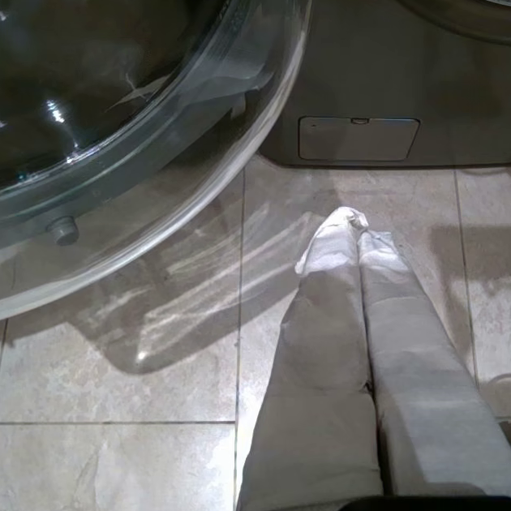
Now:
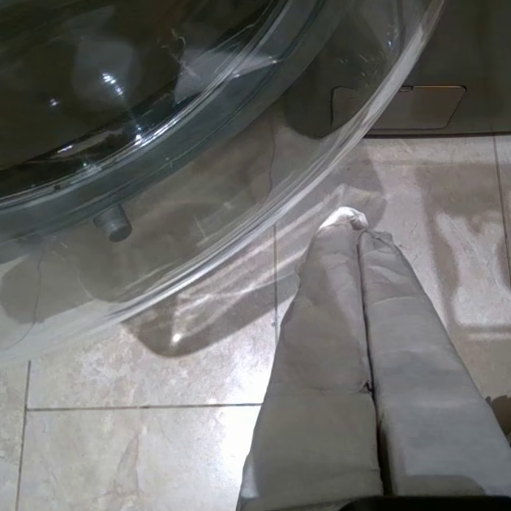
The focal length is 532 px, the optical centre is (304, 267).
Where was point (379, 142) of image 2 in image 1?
[344, 173]
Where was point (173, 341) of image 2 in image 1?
[138, 359]
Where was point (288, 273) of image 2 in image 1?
[253, 295]
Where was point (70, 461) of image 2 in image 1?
[30, 475]
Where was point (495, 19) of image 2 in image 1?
[438, 56]
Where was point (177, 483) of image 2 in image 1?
[134, 500]
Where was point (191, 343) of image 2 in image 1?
[155, 361]
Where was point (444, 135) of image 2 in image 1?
[406, 167]
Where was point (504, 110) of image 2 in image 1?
[460, 144]
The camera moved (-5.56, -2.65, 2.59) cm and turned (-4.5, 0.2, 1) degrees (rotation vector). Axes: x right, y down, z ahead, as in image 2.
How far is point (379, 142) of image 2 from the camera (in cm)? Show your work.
In image 1: (344, 173)
Lens distortion: small
Corrected for the turn = (344, 173) rotated by (4.5, -0.2, -1) degrees = (341, 129)
Disparity in x = 341 - 379 = -38 px
Pixels from centre = 341 - 304 = 37 px
Depth = (focal length × move right - pixels from centre × move ahead) / disparity = (532 × (-5.56) - 37 × 2.59) / (-38) = (-2957.92 - 95.83) / (-38) = -3053.75 / (-38) = 80.4 cm
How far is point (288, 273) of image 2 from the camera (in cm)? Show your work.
In image 1: (253, 295)
Lens distortion: small
Corrected for the turn = (253, 295) rotated by (4.5, -0.2, -1) degrees = (251, 254)
Disparity in x = 251 - 288 = -37 px
Pixels from centre = 251 - 304 = -53 px
Depth = (focal length × move right - pixels from centre × move ahead) / disparity = (532 × (-5.56) - (-53) × 2.59) / (-37) = (-2957.92 - (-137.27)) / (-37) = -2820.65 / (-37) = 76.2 cm
